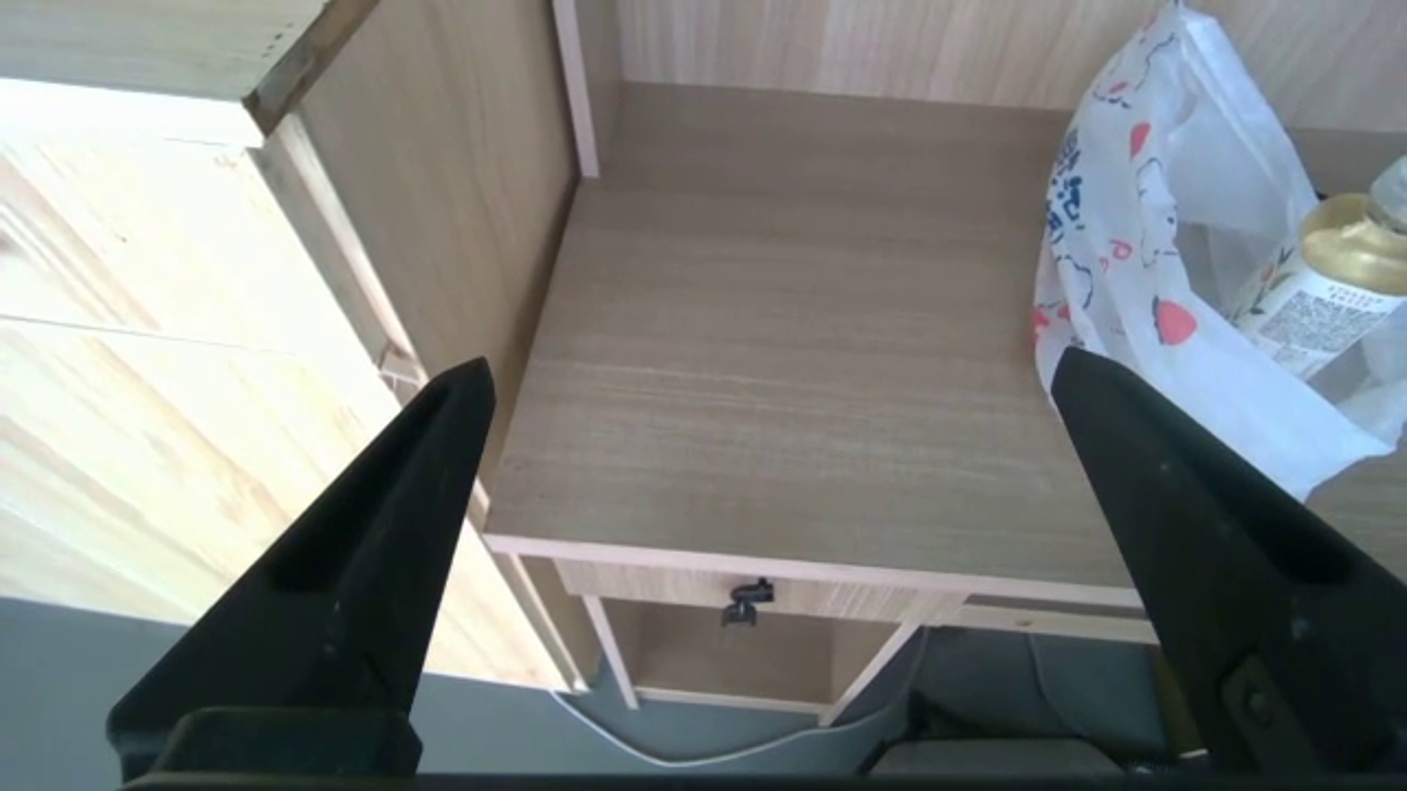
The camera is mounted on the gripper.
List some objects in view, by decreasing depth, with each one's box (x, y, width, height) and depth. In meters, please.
white plastic bag: [1033, 2, 374, 497], 0.558 m
light wooden cabinet: [486, 0, 921, 723], 0.480 m
light wooden cabinet: [0, 0, 598, 690], 0.296 m

